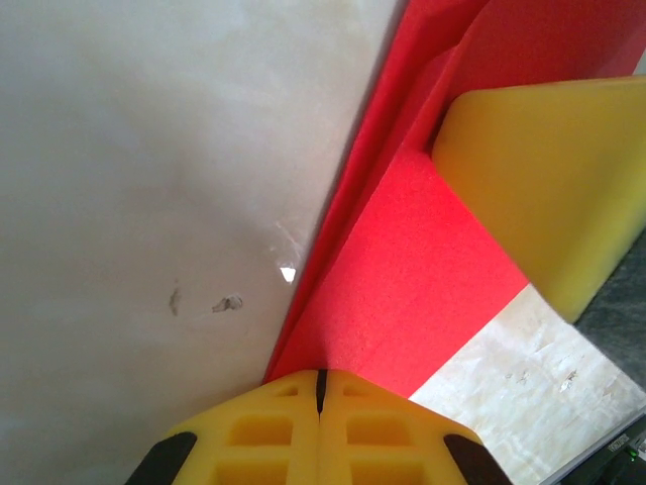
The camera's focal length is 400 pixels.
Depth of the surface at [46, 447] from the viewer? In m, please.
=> 0.064 metres or so.
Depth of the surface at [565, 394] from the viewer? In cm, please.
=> Its depth is about 22.2 centimetres.
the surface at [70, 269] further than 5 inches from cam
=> No.
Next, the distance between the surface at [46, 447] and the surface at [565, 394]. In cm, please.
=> Best guess: 24.9 centimetres.
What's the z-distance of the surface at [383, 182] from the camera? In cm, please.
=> The surface at [383, 182] sits about 7.8 centimetres away.
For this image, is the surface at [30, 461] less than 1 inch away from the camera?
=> No.
